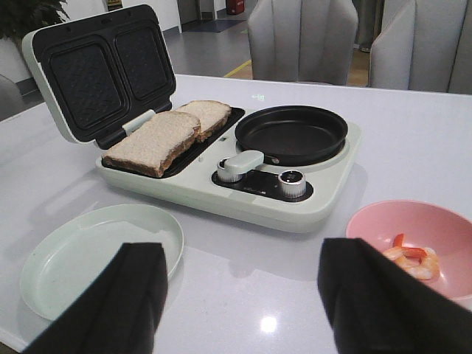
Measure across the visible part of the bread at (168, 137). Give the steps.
True span ~ 13.3 cm
Endpoints: (126, 169), (195, 118)
Span in pixels = sqrt((195 - 126)**2 + (169 - 118)**2) = 86 px
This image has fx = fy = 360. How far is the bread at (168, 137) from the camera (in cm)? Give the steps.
Distance from the camera = focal length * true span / span in pixels = 360 * 13.3 / 86 = 55.7 cm
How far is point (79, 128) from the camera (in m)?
0.538
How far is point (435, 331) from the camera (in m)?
0.072
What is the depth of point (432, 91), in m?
1.190
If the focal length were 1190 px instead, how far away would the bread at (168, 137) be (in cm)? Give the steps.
Distance from the camera = focal length * true span / span in pixels = 1190 * 13.3 / 86 = 184.0 cm
